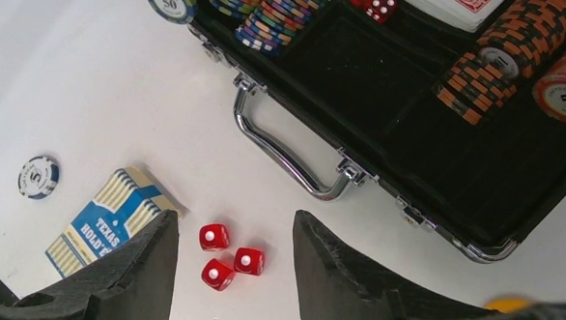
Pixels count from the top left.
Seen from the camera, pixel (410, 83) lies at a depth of 0.314 m.
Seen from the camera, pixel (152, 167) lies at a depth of 0.345 m.
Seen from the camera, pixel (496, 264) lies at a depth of 0.273 m.
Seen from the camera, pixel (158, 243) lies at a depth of 0.107 m.
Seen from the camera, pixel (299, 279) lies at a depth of 0.130 m.
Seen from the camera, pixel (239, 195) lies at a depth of 0.322 m.
